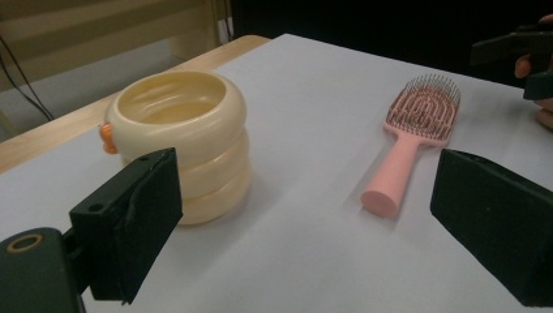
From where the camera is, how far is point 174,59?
192.9 cm

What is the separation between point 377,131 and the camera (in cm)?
33.1

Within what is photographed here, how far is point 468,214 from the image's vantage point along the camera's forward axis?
0.257ft

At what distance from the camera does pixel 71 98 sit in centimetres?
159.4

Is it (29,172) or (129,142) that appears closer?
(129,142)

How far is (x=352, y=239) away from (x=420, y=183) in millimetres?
99

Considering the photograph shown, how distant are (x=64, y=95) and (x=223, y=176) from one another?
1.798 metres

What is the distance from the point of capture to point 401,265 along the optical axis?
0.209m

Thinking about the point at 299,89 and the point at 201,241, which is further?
the point at 299,89

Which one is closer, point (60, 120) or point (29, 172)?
point (29, 172)

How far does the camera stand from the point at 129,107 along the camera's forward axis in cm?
22.1

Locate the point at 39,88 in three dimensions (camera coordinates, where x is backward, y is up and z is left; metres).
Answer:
(-1.494, 0.363, 1.256)

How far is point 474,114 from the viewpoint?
0.356 meters

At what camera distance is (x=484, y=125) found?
337 millimetres

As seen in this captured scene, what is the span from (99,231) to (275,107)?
325 mm

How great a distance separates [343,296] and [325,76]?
328 mm

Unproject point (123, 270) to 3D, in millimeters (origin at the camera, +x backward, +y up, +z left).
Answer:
(-66, -27, 36)

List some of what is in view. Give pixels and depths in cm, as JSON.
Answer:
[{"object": "small orange knob", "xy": [104, 138], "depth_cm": 18.7}]
